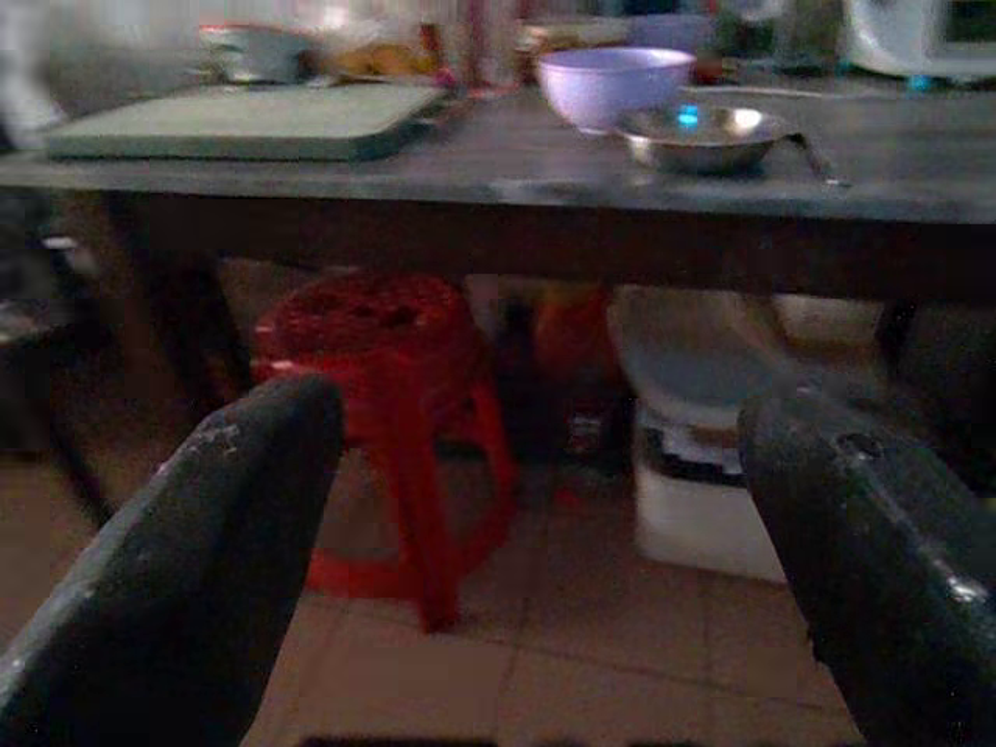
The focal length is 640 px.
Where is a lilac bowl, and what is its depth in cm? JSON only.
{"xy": [589, 86], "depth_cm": 58.3}
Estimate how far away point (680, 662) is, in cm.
90.5
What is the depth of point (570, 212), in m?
0.531
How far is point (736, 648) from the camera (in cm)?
91.9
